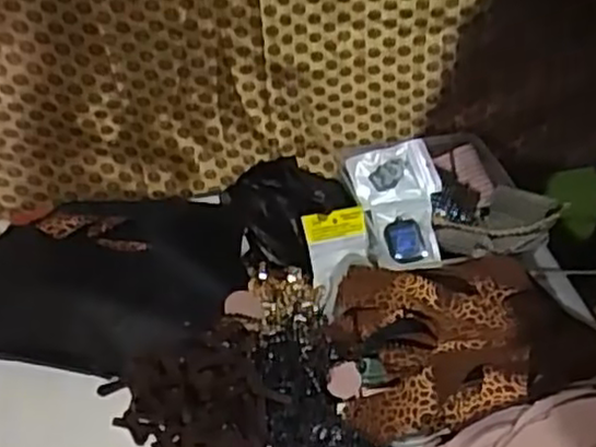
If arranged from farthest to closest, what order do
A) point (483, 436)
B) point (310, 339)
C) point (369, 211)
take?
point (369, 211) > point (310, 339) > point (483, 436)

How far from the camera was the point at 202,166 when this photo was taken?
1.004m

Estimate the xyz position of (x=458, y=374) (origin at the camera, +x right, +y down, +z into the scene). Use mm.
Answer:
(149, 140, 700)

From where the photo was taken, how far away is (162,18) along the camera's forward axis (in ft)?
2.806

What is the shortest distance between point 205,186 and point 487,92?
0.394 meters

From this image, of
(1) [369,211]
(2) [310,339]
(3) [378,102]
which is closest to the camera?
(2) [310,339]

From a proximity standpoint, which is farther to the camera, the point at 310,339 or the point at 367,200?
the point at 367,200

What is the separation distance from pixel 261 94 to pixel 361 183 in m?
0.177

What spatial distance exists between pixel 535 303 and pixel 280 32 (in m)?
0.420

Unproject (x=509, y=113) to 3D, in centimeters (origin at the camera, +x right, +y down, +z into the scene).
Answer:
(29.3, -15.3, 104.7)

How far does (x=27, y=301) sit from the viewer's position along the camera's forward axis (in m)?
0.776

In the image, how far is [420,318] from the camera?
2.428 feet

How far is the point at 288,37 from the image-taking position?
0.898 meters

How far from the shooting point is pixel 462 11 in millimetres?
899

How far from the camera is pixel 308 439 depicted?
0.708 meters

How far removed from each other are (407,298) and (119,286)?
0.299 metres

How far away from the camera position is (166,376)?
721mm

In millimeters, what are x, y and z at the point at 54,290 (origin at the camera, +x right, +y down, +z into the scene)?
(-249, 68, 787)

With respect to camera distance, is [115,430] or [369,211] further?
[369,211]

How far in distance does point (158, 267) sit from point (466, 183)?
38.3 centimetres

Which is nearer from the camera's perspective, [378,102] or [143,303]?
[143,303]

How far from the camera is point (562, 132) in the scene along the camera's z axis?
1099mm

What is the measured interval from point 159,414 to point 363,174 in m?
0.359
